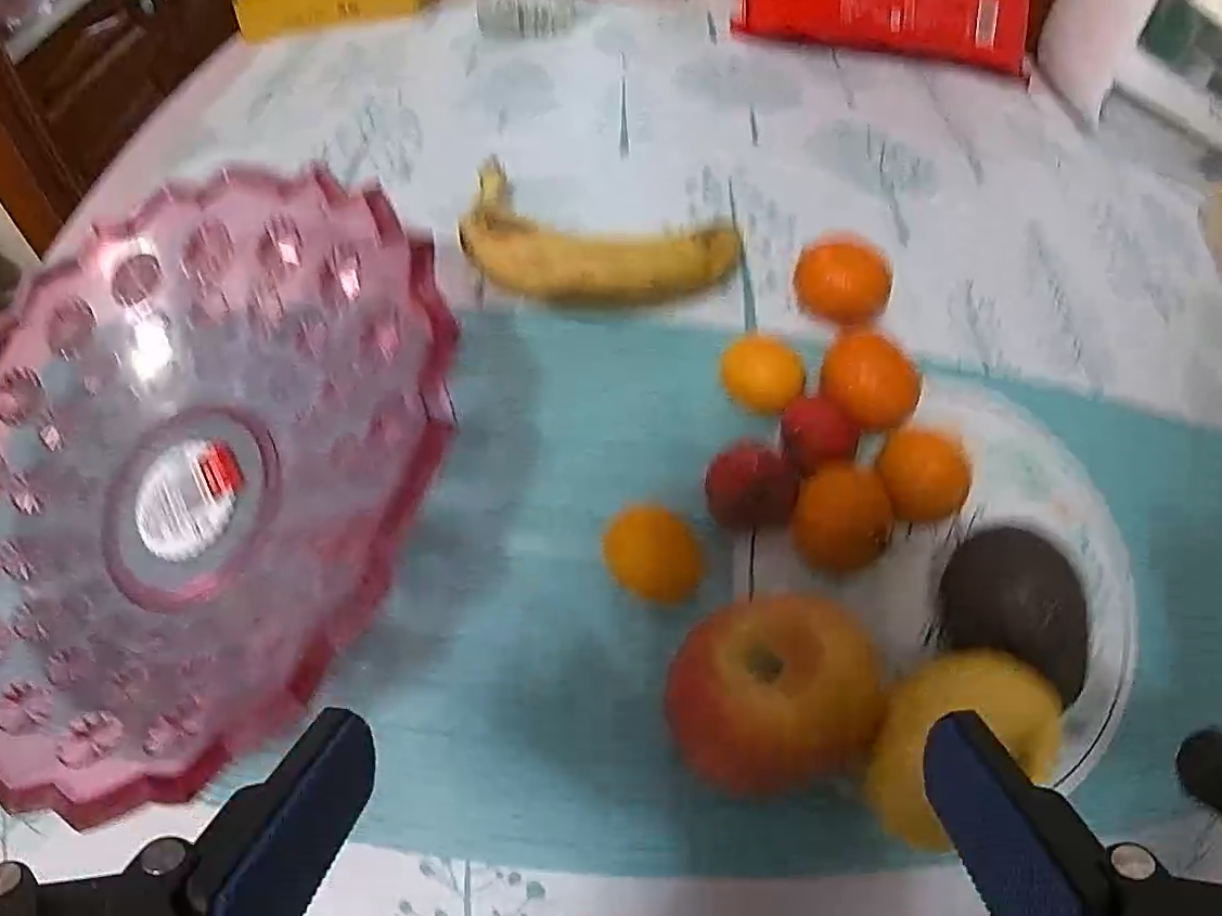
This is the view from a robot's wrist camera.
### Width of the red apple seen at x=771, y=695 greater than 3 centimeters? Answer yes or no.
Yes

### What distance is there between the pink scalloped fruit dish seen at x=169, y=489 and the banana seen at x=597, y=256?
21.7 centimeters

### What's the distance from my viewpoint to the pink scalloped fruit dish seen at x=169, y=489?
24.2 centimeters

